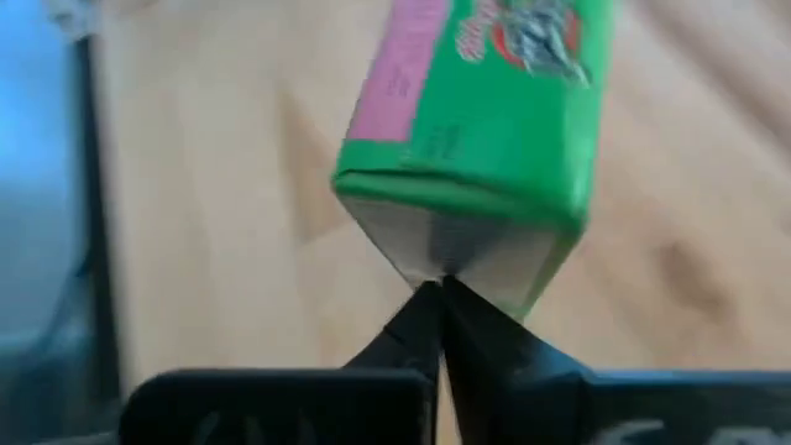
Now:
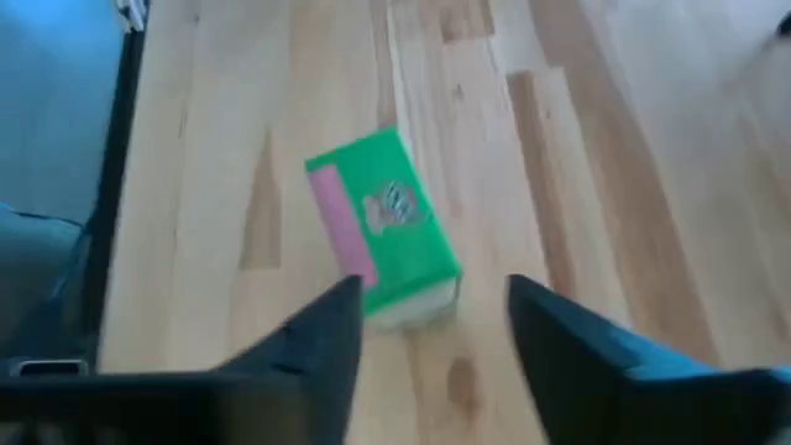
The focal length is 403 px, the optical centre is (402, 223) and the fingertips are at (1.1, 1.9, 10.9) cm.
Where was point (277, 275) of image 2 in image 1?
[343, 235]
